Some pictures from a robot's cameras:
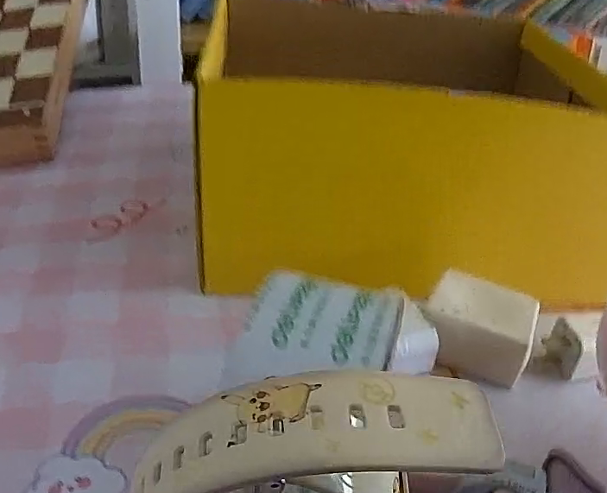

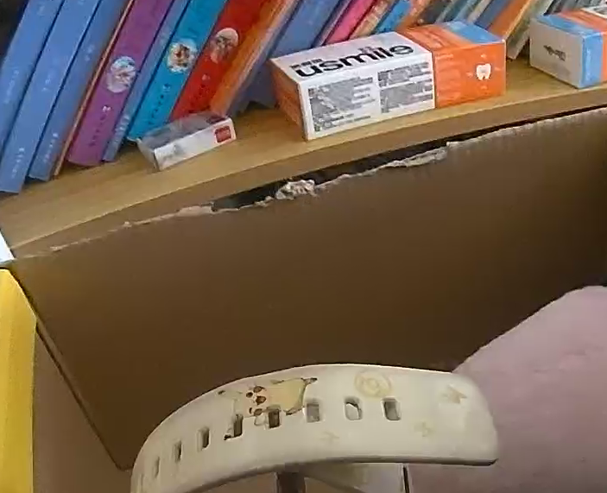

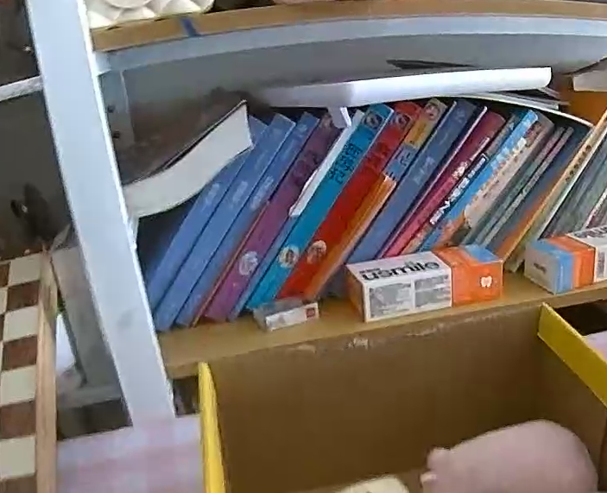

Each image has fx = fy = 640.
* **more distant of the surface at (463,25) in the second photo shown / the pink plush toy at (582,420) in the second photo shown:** the surface at (463,25) in the second photo shown
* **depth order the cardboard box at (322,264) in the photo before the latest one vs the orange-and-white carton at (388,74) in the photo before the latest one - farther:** the orange-and-white carton
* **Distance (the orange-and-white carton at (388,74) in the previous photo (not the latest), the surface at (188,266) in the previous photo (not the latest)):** 225 millimeters
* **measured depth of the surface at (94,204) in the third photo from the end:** 409 millimeters
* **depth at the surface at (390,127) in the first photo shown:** 286 millimeters
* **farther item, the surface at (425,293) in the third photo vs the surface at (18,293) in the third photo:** the surface at (425,293) in the third photo
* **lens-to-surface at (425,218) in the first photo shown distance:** 314 millimeters
